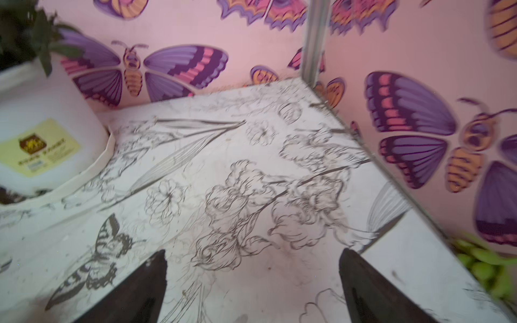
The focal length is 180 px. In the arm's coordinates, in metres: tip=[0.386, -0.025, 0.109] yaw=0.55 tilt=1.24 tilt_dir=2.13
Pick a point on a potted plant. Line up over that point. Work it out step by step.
Potted plant: at (41, 134)
Where the gripper would land: (259, 301)
Error right in the image ≈ -0.246 m
Error up in the image ≈ 0.133 m
Image right, in the arm's axes = (cos(yaw), sin(yaw)) = (cos(0.55), sin(0.55)) = (0.853, 0.523)
Image up, in the arm's axes = (-sin(yaw), cos(yaw)) = (-0.523, 0.853)
Move = error right × image right + error up × image up = -0.246 × (0.853, 0.523) + 0.133 × (-0.523, 0.853) = (-0.279, -0.015) m
Target = tip + move = (0.386, -0.025) + (-0.279, -0.015) = (0.107, -0.040) m
Distance to move = √((-0.279)² + (-0.015)²) = 0.279 m
Lined up before moving (within 0.02 m)? 0.279 ≥ 0.02, so no
